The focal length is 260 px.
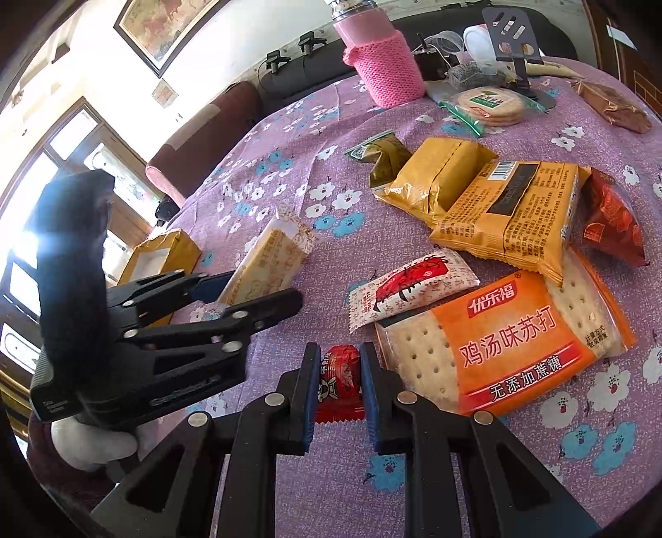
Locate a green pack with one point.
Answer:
(381,152)

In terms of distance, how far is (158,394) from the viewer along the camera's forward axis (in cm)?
7.3

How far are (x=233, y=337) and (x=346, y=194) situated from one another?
0.16m

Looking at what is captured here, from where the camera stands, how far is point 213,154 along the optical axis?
4.086 ft

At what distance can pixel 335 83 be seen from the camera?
454 mm

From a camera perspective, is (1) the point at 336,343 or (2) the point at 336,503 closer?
(2) the point at 336,503

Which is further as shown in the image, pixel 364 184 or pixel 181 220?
pixel 181 220

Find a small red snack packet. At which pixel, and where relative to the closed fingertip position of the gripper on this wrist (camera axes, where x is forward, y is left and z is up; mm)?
(339, 380), offset (-25, 0, -4)

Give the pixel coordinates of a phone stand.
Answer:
[513,29]

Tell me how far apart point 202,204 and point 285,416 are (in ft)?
1.34

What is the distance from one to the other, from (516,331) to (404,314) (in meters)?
0.06

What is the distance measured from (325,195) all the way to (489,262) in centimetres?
16.0

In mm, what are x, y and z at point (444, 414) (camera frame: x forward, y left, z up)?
(70, -35, -42)

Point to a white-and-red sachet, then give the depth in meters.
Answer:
(409, 282), 0.128 meters

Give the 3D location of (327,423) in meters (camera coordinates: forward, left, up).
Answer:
(0.124, 0.006, -0.075)

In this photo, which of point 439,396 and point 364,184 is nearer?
point 439,396

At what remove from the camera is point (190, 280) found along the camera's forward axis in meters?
0.16

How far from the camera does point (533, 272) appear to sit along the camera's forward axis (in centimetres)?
9.2

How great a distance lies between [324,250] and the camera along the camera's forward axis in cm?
19.0

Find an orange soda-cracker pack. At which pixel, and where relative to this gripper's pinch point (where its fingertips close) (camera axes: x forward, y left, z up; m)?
(516, 343), offset (-0.046, -0.072, 0.012)

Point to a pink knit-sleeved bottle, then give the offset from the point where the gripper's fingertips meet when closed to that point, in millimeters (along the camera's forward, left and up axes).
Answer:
(384, 70), offset (92, -55, 294)

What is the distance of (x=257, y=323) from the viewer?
0.426 ft

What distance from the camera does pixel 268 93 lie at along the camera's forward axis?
1208 millimetres
